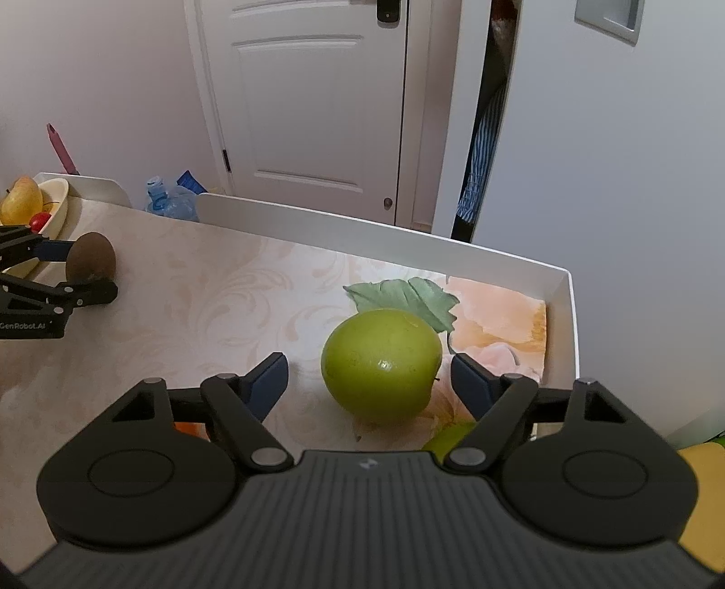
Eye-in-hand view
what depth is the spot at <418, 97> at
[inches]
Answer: 36.2 inches
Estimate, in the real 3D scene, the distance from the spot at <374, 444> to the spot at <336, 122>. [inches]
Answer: 43.6 inches
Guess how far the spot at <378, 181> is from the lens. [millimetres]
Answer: 1198 millimetres
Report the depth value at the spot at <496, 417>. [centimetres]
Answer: 7.0 centimetres
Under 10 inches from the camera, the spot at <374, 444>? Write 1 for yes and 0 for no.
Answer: 1
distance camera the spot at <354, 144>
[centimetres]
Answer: 111.2 centimetres
